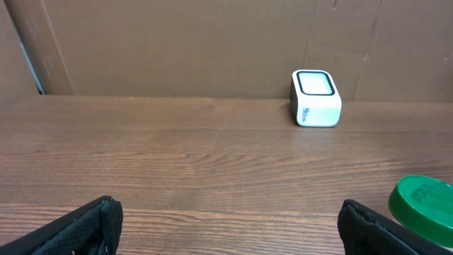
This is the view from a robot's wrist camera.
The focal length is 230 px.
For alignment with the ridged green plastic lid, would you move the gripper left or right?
To center on the ridged green plastic lid, the arm must translate right.

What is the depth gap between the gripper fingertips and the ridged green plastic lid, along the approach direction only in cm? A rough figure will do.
To be level with the ridged green plastic lid, the gripper must still advance 9 cm.

